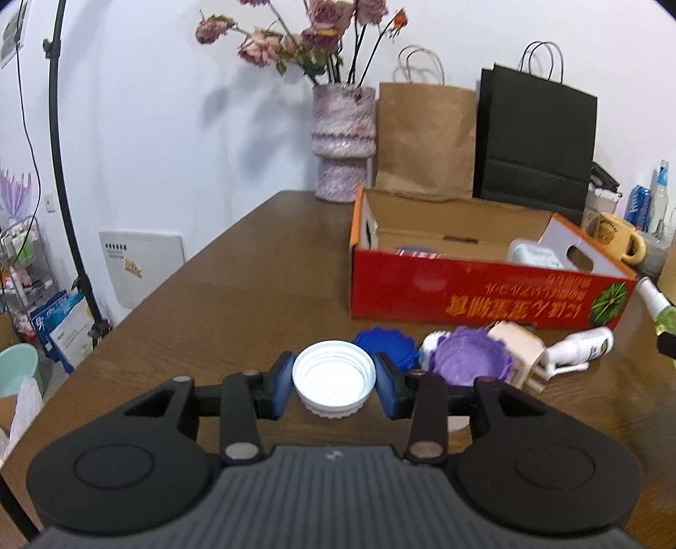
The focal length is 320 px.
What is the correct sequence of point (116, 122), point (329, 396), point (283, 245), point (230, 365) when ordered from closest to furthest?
point (329, 396) → point (230, 365) → point (283, 245) → point (116, 122)

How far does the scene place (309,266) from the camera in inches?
15.20

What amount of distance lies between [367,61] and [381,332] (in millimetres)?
632

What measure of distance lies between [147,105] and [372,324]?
0.917 m

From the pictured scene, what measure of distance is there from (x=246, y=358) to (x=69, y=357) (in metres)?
1.267

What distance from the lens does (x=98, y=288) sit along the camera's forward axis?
110.8 cm

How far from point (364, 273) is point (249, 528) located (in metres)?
0.237

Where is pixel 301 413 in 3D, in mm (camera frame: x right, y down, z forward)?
(-24, 89, 200)

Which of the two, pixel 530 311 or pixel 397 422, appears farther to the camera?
pixel 530 311

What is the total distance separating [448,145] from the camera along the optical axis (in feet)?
1.907

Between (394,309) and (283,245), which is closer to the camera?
(394,309)

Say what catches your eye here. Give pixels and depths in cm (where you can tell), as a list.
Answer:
- white cap (334,378): 14.1 cm
- blue lid (386,344)
- counter (254,295): 32.5 cm

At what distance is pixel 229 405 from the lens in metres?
0.080

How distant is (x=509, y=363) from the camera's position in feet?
0.578

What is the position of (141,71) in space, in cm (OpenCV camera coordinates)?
(-58.2, -63.0, 64.8)

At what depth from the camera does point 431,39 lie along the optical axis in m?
0.527

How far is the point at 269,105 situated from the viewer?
0.672m

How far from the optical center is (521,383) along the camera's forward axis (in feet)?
0.634
